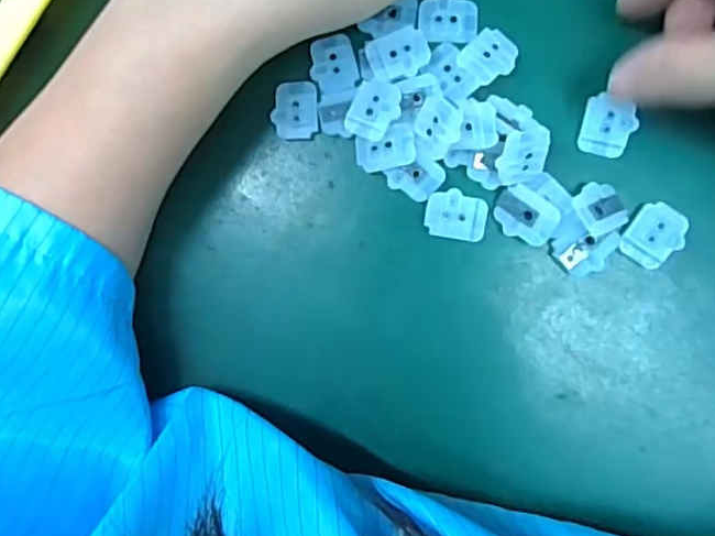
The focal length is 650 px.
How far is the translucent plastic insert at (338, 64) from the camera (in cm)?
24.3
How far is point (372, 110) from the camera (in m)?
0.234
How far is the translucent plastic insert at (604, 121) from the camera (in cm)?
23.0
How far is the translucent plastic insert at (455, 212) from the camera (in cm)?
23.4
